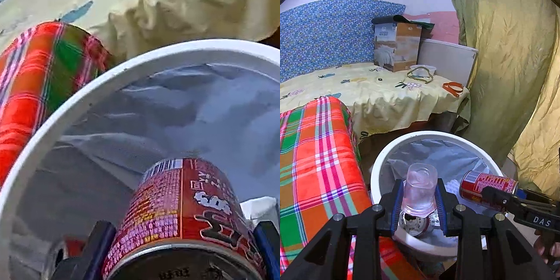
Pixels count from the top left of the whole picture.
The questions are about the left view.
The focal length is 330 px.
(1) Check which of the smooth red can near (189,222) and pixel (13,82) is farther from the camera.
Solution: Pixel (13,82) is the more distant one.
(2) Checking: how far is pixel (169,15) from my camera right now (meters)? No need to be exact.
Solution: About 0.58 meters from the camera.
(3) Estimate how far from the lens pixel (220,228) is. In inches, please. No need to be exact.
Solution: About 3 inches.
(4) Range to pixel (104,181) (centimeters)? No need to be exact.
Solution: Pixel (104,181) sits about 30 centimeters away.
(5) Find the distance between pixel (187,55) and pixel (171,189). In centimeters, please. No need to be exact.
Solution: That's roughly 15 centimeters.
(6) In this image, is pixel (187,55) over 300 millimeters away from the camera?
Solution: No.
